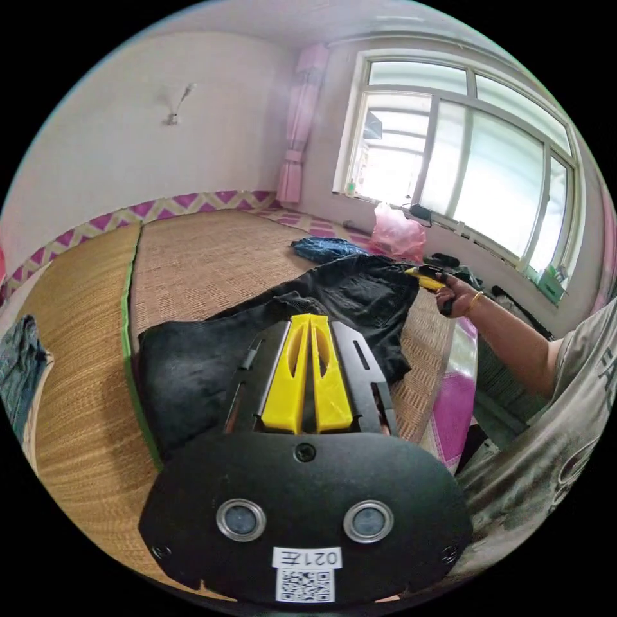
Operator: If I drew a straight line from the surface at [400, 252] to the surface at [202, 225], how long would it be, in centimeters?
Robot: 147.1 centimeters
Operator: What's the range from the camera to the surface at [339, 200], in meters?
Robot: 1.708 meters
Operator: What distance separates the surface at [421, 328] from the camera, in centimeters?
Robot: 54.6 centimeters
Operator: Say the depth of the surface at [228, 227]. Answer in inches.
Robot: 45.1 inches
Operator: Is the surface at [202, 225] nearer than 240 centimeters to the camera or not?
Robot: yes
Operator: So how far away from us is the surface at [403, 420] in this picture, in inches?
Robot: 11.6 inches
